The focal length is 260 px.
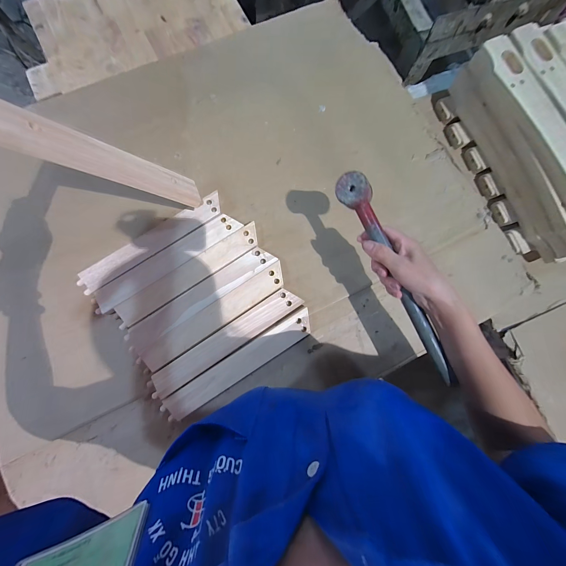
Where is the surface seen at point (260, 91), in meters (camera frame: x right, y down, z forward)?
(-0.048, -0.399, 0.536)

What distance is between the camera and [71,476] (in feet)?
1.363

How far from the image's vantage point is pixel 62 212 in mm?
490

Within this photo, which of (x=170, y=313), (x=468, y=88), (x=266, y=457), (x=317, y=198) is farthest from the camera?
(x=468, y=88)

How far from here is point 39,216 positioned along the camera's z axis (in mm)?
483

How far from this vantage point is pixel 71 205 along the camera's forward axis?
0.491 meters

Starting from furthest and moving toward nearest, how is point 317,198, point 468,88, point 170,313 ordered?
point 468,88 > point 317,198 > point 170,313

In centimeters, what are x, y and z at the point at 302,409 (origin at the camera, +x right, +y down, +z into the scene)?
(1.9, 12.5, 25.3)

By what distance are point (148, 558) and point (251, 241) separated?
15.74 inches

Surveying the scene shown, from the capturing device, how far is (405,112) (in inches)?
20.84

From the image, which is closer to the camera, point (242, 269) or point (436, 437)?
point (436, 437)

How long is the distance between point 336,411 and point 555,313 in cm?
68.4

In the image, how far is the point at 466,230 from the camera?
0.486 metres

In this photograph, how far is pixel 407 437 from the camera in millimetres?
214

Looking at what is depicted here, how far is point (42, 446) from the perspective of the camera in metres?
0.417

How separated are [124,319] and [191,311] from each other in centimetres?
11.4

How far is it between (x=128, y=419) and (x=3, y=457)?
0.182 metres

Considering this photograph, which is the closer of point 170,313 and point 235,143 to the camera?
point 170,313

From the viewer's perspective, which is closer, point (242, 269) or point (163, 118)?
point (242, 269)

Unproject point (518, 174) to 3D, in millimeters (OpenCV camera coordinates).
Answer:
(500, -230, 545)

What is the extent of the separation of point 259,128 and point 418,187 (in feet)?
1.121

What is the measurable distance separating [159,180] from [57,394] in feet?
1.293

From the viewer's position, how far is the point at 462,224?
48.6 centimetres
